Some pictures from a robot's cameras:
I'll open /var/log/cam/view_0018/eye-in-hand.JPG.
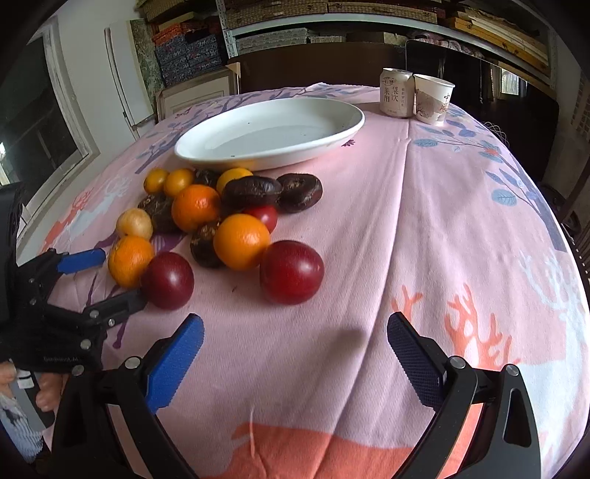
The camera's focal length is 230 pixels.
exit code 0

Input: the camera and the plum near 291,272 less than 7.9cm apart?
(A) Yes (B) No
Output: (B)
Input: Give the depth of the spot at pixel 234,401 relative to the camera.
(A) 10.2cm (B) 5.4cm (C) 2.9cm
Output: (A)
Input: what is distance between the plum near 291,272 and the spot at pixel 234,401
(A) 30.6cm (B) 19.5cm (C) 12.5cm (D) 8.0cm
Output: (D)
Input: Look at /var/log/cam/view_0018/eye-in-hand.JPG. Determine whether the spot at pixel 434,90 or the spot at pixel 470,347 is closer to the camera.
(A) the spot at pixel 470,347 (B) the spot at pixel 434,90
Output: (A)
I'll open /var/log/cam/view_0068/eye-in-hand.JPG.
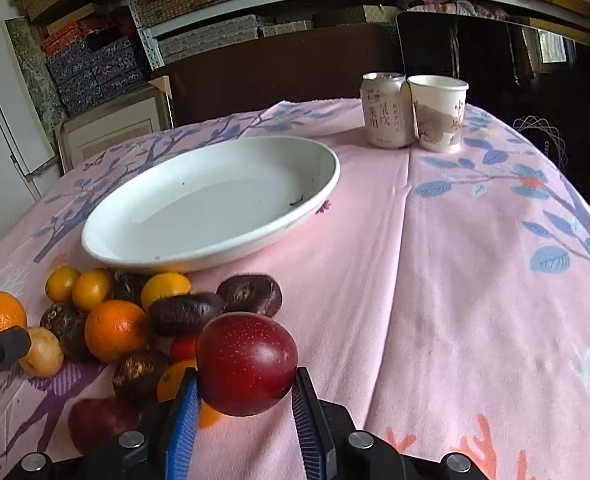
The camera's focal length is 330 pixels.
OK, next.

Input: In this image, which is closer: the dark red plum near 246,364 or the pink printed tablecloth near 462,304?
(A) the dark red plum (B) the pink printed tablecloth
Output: (A)
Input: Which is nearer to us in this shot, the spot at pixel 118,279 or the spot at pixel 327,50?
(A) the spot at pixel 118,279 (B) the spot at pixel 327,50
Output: (A)
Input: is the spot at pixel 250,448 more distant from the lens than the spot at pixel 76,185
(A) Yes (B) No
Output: (B)
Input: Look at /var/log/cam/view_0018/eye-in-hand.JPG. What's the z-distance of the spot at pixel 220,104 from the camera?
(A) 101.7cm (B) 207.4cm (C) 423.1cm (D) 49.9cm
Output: (D)
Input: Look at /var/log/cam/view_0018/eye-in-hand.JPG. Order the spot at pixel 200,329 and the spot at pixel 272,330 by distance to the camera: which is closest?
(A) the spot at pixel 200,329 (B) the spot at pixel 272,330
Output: (A)
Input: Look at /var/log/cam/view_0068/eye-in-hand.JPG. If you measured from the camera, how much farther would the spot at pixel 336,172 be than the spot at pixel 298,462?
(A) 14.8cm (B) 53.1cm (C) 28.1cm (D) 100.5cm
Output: (A)
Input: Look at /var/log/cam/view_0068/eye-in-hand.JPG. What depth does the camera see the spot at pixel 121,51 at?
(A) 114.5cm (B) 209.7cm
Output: (A)
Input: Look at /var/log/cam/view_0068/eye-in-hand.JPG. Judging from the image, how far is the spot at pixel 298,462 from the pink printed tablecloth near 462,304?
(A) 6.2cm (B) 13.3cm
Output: (B)
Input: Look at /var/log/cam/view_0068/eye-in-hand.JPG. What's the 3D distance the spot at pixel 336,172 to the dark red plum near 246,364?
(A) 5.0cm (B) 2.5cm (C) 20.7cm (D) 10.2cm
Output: (C)
